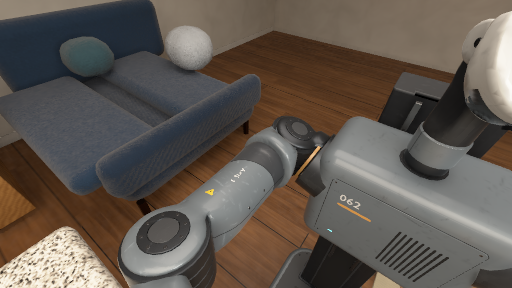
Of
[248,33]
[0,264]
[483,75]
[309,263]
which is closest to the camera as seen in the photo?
[483,75]

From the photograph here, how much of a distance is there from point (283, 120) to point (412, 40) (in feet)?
14.08

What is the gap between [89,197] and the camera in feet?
5.78

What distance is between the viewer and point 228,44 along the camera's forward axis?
4.00 metres

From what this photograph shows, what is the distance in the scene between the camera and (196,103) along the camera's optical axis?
1.60 metres

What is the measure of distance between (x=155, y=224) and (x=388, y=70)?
4.15m

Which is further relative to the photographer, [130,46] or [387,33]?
[387,33]

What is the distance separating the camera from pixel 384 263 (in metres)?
0.42

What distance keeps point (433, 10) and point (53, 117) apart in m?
4.60

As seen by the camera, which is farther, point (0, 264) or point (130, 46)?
point (130, 46)

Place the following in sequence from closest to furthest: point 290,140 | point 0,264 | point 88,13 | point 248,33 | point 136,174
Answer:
point 290,140
point 136,174
point 0,264
point 88,13
point 248,33

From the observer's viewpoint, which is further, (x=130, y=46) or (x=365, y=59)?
(x=365, y=59)

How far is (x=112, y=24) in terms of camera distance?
202.9 cm

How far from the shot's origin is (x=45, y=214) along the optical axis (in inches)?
64.90

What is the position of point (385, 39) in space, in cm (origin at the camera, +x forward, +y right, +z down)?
(381.5, 216.0, -174.3)

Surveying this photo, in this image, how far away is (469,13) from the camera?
3.09 metres

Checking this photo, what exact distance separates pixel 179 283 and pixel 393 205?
309mm

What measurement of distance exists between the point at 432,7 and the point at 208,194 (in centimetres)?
443.1

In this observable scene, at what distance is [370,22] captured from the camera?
12.511 feet

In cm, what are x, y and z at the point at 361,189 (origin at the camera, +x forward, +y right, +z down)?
(36.3, 16.7, 7.2)

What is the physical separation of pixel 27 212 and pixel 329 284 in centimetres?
199.3

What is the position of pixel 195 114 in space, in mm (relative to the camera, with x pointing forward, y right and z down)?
(1510, -399, -195)

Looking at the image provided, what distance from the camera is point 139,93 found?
1795mm
